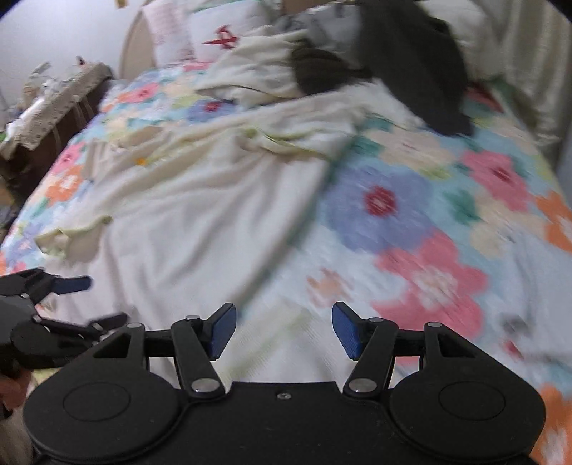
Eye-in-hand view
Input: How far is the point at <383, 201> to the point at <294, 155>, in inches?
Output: 5.9 inches
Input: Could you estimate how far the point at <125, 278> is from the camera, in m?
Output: 0.318 meters
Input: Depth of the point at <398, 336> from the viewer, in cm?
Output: 8.6 centimeters
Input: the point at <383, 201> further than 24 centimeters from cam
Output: yes
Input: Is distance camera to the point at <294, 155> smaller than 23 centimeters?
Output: no
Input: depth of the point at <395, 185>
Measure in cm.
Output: 35.1 centimeters
